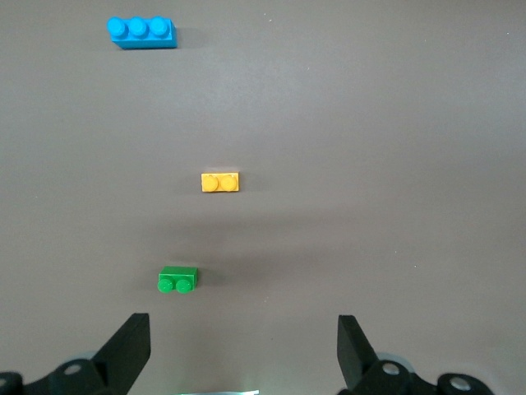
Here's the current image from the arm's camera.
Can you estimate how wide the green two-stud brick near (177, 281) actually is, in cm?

Just about 4.6 cm.

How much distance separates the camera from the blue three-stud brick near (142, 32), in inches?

19.3 in or so.

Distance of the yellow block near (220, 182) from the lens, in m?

I'd estimate 0.539 m.

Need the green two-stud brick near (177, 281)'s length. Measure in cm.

close to 6.6 cm

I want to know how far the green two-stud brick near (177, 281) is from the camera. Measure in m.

Its depth is about 0.571 m.

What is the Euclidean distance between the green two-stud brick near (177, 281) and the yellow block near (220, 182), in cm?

I'd say 19.6 cm.

